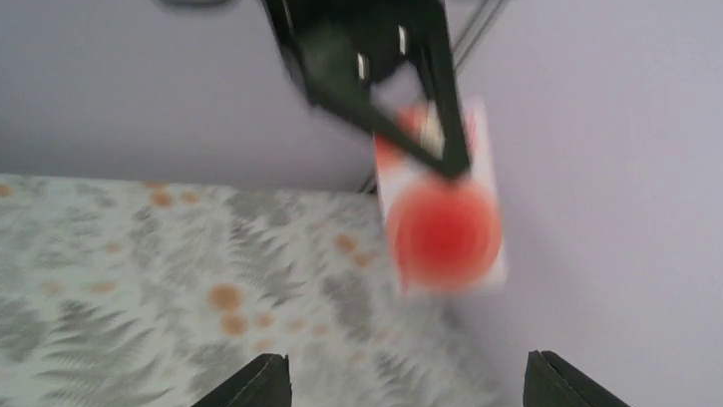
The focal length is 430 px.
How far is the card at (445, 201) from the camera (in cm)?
20.2
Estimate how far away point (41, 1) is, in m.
0.431
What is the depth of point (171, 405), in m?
0.427
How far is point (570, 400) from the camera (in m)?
0.071
